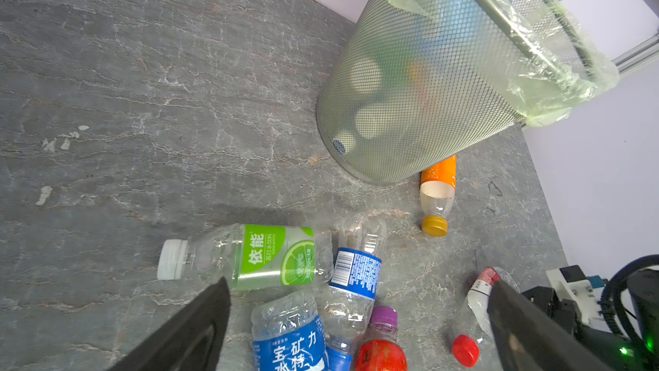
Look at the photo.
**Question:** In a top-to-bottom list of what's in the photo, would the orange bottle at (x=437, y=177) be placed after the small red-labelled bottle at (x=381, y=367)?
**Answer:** No

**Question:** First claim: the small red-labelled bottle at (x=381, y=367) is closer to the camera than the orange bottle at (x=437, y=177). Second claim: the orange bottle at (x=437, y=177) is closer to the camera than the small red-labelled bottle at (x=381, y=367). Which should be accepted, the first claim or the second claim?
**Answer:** The first claim

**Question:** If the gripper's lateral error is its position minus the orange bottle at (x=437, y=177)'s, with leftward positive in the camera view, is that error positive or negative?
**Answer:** Positive

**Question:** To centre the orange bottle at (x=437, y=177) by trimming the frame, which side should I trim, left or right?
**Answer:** Left

